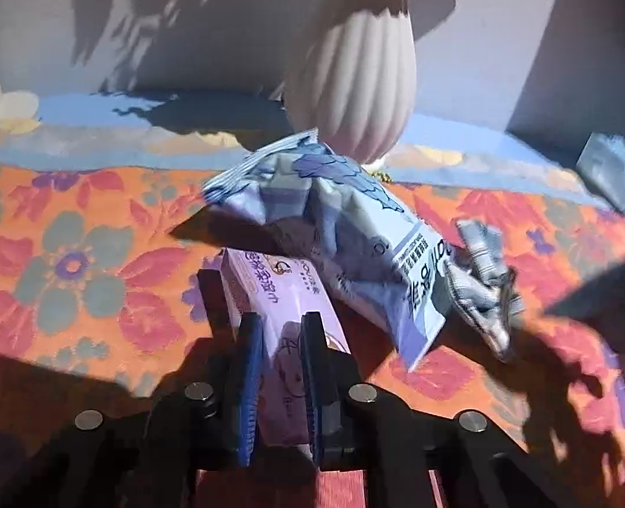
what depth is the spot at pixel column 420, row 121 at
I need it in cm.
Looks like 35.4 cm.
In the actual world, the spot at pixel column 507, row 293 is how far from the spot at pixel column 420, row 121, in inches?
Straight line: 9.8 in.
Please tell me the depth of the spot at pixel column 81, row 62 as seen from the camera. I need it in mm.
Close to 277 mm.
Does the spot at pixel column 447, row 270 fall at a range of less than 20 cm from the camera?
Yes.
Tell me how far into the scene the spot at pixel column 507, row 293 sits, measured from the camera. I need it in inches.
Depth: 6.5 in.
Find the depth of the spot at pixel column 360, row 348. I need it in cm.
Around 15.8 cm.
